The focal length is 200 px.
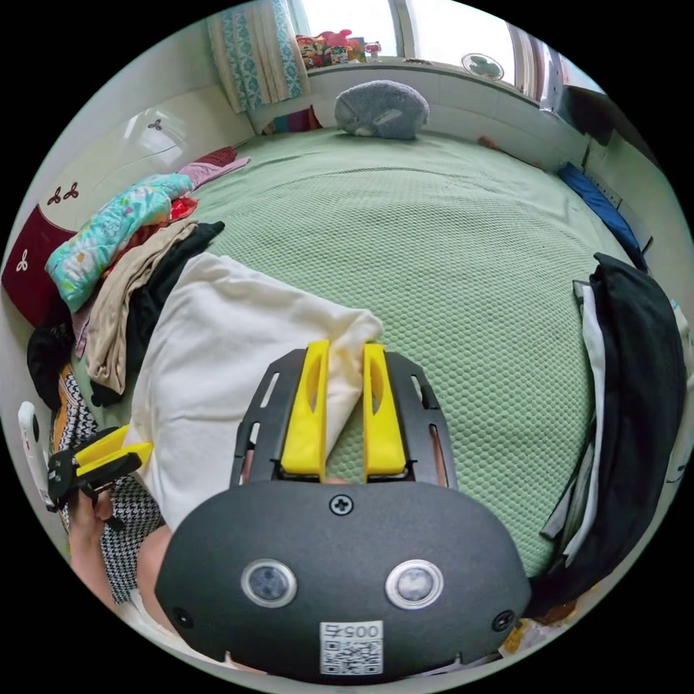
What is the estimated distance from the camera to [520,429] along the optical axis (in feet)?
0.47

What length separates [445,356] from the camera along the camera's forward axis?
18.3cm

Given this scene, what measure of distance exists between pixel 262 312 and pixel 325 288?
0.258ft

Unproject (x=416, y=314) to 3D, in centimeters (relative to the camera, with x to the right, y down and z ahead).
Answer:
(7.2, -3.9, 20.4)

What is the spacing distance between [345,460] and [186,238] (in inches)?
17.98

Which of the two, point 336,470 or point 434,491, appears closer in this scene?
point 434,491

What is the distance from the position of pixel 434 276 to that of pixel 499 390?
148 mm

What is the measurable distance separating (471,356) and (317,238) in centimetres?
25.5

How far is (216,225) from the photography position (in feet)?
1.02

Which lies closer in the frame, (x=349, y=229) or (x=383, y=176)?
(x=349, y=229)

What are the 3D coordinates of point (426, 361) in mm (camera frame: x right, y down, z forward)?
(74, 9, 182)

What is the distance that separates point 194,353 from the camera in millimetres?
190

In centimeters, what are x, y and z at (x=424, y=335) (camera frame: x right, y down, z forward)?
(7.6, -1.6, 19.3)

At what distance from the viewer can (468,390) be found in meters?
0.17

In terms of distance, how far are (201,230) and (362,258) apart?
336 mm

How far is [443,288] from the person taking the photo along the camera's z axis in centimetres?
21.4

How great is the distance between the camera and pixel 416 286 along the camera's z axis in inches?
8.63

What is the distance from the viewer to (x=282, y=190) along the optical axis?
1.208 feet

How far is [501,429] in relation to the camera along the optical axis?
5.80 inches

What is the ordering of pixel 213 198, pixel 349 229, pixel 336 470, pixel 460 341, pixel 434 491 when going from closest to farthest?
pixel 434 491 → pixel 336 470 → pixel 460 341 → pixel 349 229 → pixel 213 198

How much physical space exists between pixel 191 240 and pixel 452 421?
485mm

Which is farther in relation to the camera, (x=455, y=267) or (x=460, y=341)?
(x=455, y=267)

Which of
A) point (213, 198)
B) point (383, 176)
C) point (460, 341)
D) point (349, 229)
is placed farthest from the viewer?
point (213, 198)
